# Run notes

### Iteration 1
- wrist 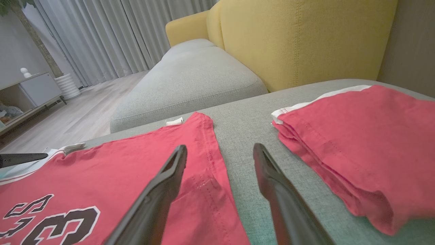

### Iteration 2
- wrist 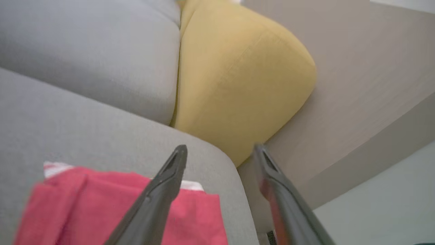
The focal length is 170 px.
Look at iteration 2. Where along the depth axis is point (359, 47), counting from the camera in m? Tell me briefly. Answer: 0.418 m, roughly.
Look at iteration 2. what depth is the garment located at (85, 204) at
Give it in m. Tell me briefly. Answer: Looks like 0.138 m.
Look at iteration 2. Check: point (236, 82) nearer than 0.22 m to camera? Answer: no
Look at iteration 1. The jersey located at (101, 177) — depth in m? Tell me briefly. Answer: Around 0.213 m.
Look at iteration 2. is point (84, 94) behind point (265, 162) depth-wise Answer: yes
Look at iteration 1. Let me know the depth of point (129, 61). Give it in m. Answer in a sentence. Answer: It's 3.170 m away.
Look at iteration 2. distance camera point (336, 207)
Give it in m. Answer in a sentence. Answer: Point (336, 207) sits about 0.452 m away.
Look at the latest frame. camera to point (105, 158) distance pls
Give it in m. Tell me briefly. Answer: Estimated at 0.242 m.
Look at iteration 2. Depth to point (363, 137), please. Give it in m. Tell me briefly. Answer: Depth: 0.353 m.
